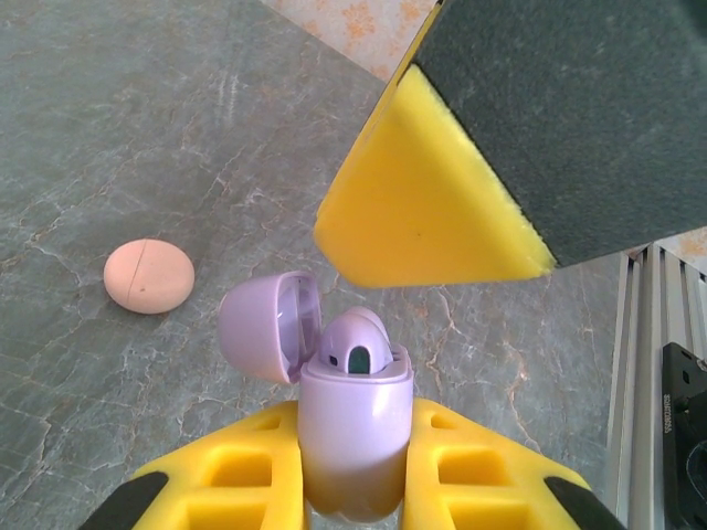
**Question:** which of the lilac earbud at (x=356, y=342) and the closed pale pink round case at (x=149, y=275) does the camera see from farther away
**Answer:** The closed pale pink round case.

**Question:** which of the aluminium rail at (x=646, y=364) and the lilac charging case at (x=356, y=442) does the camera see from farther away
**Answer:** The aluminium rail.

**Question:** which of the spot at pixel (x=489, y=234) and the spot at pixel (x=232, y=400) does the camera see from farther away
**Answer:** The spot at pixel (x=232, y=400).

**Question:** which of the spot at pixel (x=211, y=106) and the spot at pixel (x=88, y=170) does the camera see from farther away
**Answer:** The spot at pixel (x=211, y=106).

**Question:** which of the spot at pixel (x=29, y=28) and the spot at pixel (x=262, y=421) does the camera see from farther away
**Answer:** The spot at pixel (x=29, y=28).

